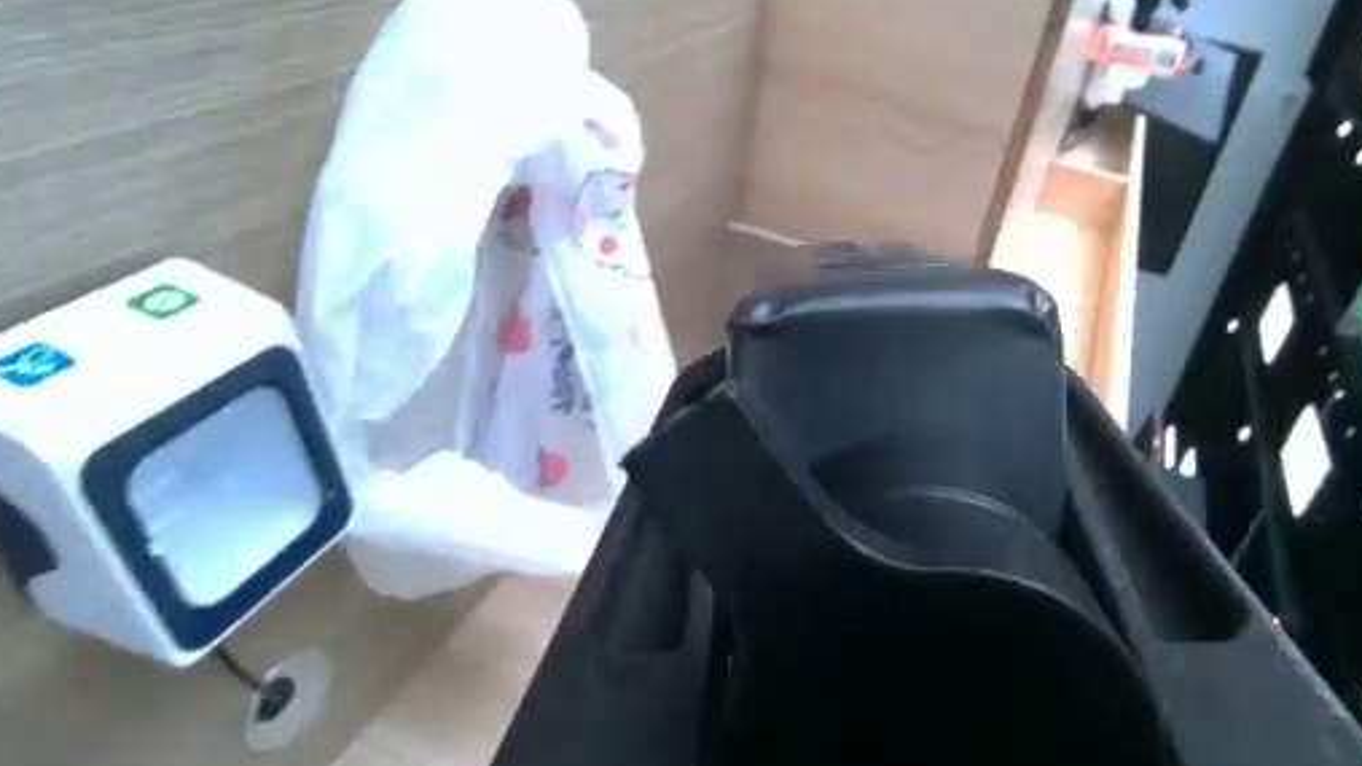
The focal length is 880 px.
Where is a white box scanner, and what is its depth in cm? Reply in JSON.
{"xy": [132, 428], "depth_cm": 27.8}
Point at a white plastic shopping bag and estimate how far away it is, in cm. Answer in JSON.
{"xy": [449, 146], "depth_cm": 36.6}
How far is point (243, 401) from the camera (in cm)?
31.7
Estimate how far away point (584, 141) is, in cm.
47.5
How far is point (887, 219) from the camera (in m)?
0.842
